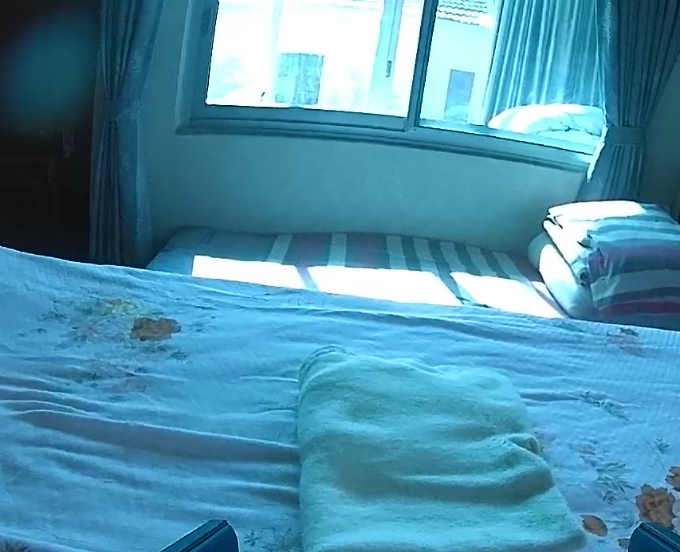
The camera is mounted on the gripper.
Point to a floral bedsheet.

[36, 437]

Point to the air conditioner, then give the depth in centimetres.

not in this picture

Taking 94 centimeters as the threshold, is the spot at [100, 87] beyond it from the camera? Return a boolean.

true

